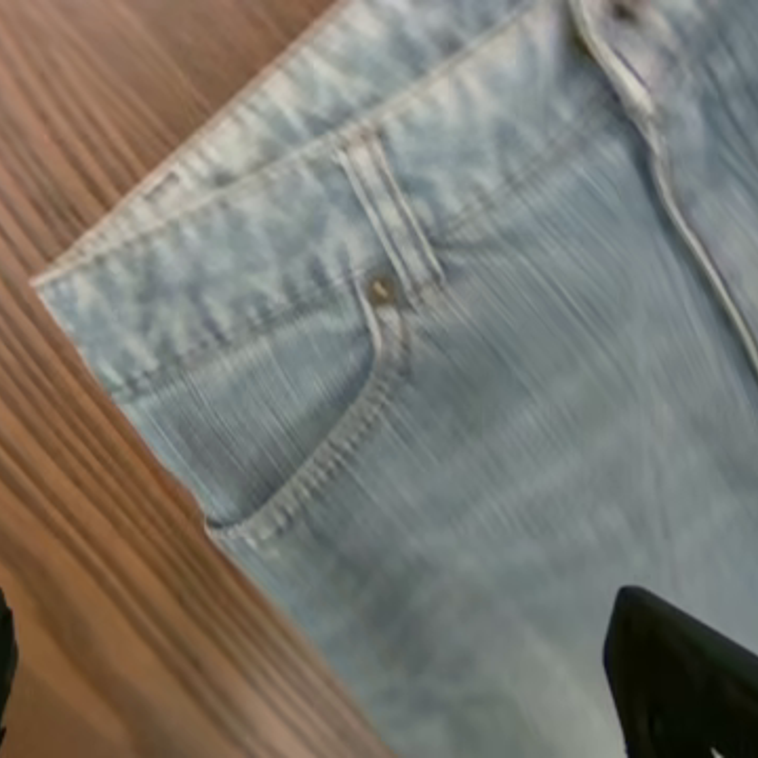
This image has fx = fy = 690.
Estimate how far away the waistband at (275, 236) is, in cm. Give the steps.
True span ≈ 16.8 cm
Edges: (75, 344), (595, 65)
Span in the image = sqrt((595 - 75)^2 + (344 - 65)^2) = 590 px
Distance = focal length * true span / span in the image = 690 * 16.8 / 590 = 19.6 cm
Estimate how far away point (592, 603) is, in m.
0.25
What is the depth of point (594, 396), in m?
0.23
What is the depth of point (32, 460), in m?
0.22
